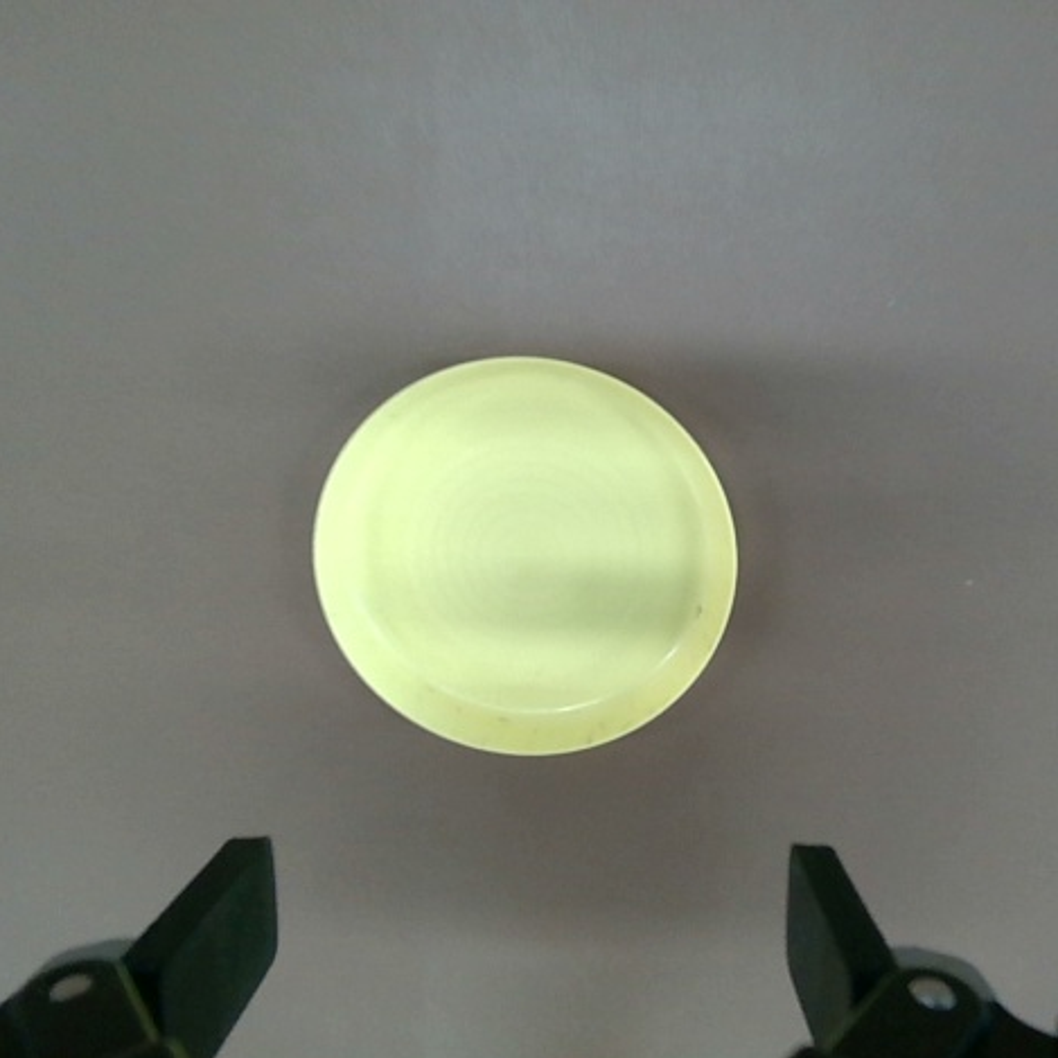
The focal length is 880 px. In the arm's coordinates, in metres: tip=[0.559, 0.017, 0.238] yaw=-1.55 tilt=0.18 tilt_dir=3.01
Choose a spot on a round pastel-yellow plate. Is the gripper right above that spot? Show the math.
Round pastel-yellow plate: pixel (529, 540)
Going straight down, the gripper lands at: (581, 520)
Gap right in the image ≈ -0.024 m
Gap up in the image ≈ -0.009 m
Image right, in the arm's axes = (cos(yaw), sin(yaw)) = (cos(-1.55), sin(-1.55)) = (0.021, -1.000)
Image up, in the arm's axes = (-sin(yaw), cos(yaw)) = (1.000, 0.021)
Move = gap right * image right + gap up * image up = -0.024 * (0.021, -1.000) + (-0.009) * (1.000, 0.021) = (-0.010, 0.024) m
Goal = tip + move = (0.559, 0.017) + (-0.010, 0.024) = (0.549, 0.041) m
Distance to move = sqrt((-0.010)^2 + 0.024^2) = 0.026 m
Lined up (within 0.02 m)? 0.026 >= 0.02, so no
